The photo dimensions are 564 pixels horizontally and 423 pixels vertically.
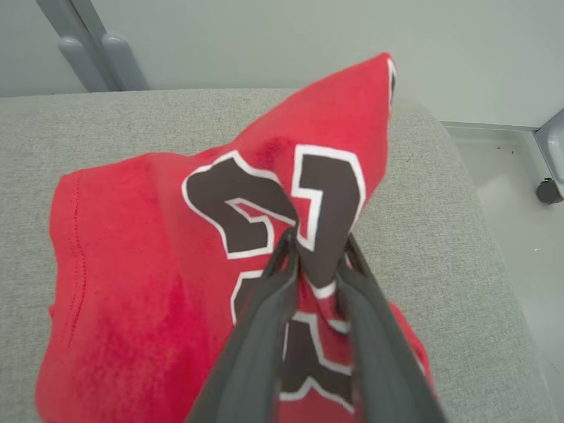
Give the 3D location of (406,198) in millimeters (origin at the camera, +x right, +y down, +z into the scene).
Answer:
(111, -11, 251)

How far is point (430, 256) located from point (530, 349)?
104 millimetres

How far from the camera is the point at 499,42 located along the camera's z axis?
1.588ft

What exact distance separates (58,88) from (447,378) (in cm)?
73.1

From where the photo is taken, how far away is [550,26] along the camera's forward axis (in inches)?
17.08

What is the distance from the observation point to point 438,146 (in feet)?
0.965

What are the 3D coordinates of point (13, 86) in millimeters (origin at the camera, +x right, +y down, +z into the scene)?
(-487, -227, 538)

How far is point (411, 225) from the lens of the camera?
0.239 metres

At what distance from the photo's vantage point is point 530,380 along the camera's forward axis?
195 mm

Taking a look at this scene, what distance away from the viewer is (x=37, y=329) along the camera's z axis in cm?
18.1

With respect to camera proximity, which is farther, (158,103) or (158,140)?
(158,103)

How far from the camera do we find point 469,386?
0.623ft

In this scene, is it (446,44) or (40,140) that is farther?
(446,44)

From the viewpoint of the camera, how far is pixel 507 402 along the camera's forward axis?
7.40 inches

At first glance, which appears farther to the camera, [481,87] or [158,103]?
[481,87]

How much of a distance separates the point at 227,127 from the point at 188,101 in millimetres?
51

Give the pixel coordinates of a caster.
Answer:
(553,188)

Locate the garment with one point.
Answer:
(135,247)

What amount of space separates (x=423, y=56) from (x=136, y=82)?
56.1 centimetres
